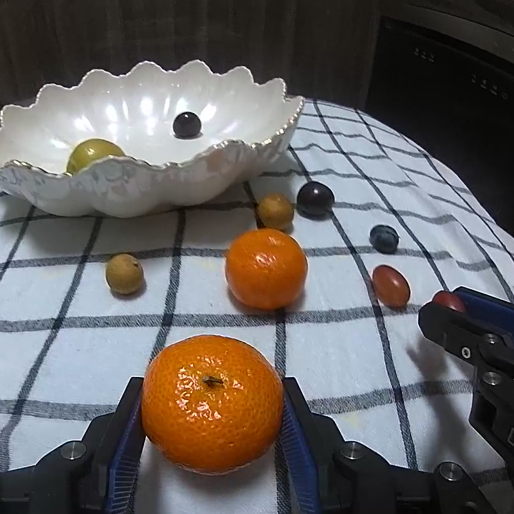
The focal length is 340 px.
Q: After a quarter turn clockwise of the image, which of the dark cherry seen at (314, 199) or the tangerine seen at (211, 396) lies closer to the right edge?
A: the dark cherry
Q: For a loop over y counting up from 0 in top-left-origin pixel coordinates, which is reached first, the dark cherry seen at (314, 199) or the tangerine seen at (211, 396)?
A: the dark cherry
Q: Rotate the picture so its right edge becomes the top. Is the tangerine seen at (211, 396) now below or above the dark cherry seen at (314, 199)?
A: below
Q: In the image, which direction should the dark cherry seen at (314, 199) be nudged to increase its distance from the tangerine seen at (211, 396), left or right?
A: right
